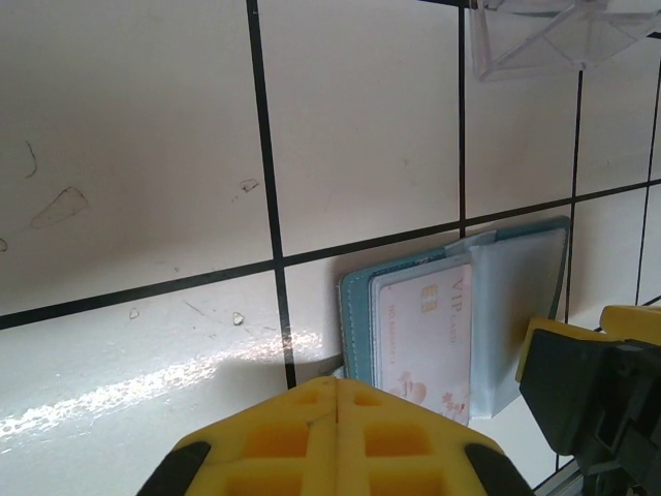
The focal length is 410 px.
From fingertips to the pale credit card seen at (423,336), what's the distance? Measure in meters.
The gap is 0.105 m.

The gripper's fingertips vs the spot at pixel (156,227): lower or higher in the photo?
The gripper's fingertips are lower in the photo.

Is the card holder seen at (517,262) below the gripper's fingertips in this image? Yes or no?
No.

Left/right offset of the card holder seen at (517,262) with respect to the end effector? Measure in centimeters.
Estimate: 10.2 cm right.

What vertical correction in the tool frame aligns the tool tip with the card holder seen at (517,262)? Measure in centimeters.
It's 3.3 cm down in the gripper's frame.

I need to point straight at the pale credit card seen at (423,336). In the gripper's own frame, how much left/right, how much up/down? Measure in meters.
It's 0.042 m right and 0.047 m down.

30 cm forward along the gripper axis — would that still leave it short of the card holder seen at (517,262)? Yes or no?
no

